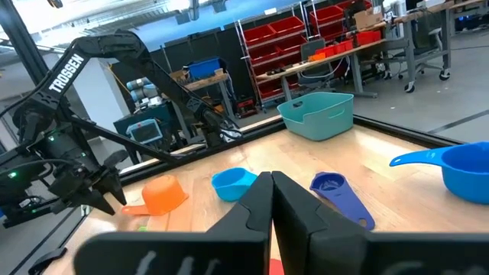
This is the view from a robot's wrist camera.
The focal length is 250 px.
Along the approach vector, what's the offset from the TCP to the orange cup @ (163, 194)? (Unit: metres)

0.328 metres ahead.

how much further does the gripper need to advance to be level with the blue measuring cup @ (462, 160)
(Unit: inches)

7.7 inches or so.

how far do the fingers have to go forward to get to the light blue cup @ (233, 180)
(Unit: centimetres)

Around 32.3 centimetres forward.

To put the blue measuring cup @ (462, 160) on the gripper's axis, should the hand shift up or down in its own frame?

Move down.

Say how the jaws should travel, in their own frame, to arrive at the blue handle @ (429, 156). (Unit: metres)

The hand-frame displacement from the fingertips to the blue handle @ (429, 156) is 0.235 metres right, 0.083 metres down and 0.205 metres forward.

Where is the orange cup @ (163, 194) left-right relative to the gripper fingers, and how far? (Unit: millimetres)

About 176 millimetres left.

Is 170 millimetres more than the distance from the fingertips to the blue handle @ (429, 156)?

No

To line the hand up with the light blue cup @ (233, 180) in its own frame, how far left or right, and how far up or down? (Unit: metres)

The gripper should go 0.036 metres left and 0.188 metres down.

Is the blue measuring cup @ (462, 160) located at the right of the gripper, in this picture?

Yes

